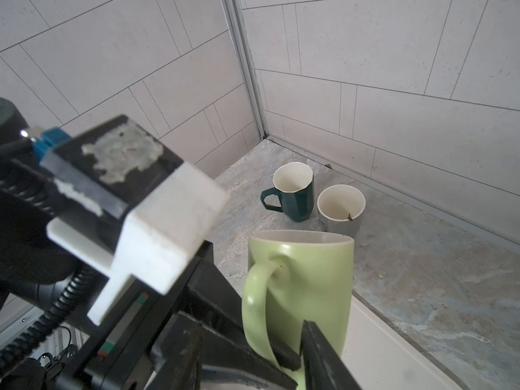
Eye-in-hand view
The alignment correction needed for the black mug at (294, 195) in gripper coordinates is 90 millimetres right and 85 millimetres down.
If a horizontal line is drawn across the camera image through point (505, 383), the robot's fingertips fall above it.
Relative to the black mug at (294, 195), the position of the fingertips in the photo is lower.
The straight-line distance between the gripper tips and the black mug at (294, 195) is 362 millimetres.
